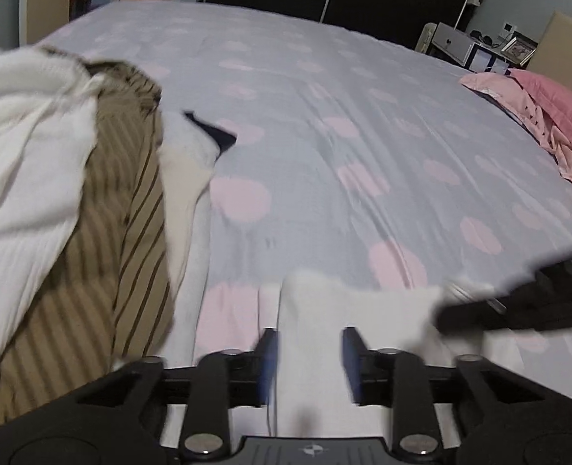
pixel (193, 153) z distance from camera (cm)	36
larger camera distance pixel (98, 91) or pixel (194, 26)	pixel (194, 26)
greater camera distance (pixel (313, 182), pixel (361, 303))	pixel (313, 182)
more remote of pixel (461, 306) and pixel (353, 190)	pixel (353, 190)
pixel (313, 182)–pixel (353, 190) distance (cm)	5
